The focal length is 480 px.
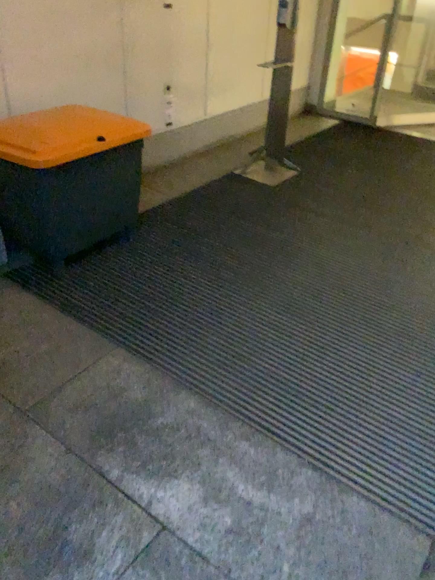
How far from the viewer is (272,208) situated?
346cm

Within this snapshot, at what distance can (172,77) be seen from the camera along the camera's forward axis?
367 centimetres

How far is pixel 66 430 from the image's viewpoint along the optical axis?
1748mm

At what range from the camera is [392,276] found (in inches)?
109

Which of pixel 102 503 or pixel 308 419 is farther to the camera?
pixel 308 419

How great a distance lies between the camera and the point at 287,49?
139 inches

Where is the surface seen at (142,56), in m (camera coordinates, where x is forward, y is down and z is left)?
(3.37, -1.59, 0.52)

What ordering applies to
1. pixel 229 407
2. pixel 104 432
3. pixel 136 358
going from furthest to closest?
pixel 136 358, pixel 229 407, pixel 104 432

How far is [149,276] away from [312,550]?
1618mm

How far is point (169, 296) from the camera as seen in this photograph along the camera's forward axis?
8.21 feet

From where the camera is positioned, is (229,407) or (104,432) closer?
(104,432)

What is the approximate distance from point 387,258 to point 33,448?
7.31 feet

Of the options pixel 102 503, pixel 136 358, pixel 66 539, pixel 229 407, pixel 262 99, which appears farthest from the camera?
pixel 262 99

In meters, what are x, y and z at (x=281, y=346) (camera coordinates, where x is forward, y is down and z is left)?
(2.21, 0.29, -0.30)

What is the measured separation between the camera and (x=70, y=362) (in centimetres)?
205

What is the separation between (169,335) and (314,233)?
140 centimetres

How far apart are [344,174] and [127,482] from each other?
10.8 feet

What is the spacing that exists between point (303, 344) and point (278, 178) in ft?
6.65

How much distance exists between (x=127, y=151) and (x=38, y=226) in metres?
0.62

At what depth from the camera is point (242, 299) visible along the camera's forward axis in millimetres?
2514

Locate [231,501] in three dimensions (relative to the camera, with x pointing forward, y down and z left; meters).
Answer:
(1.55, 0.70, -0.05)

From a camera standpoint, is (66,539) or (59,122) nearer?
(66,539)

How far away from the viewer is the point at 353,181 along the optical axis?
3996 mm
